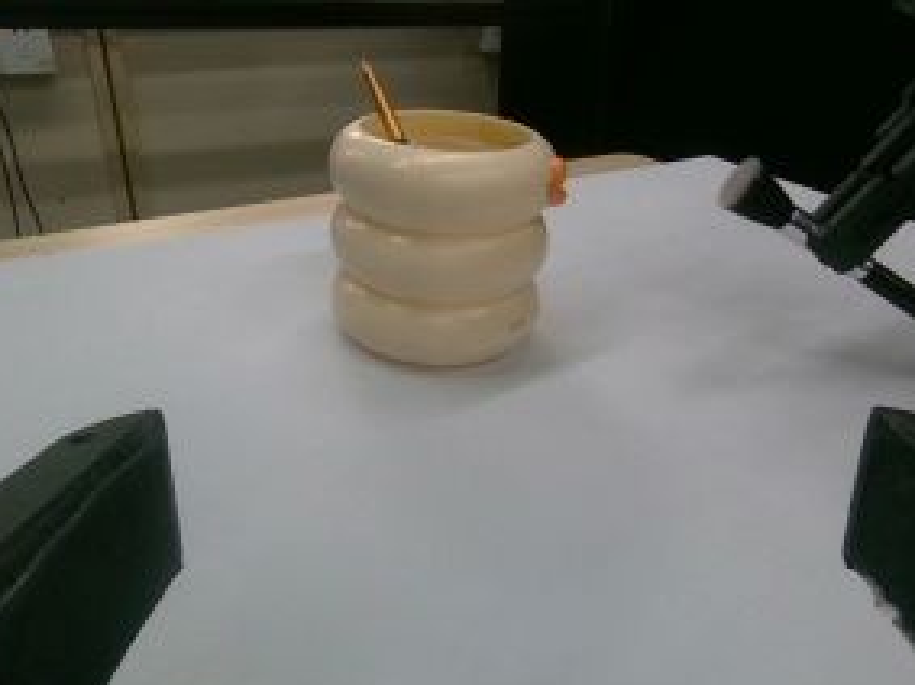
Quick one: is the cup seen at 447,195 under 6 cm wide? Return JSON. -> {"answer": false}
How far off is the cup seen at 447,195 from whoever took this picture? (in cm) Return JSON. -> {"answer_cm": 27.9}
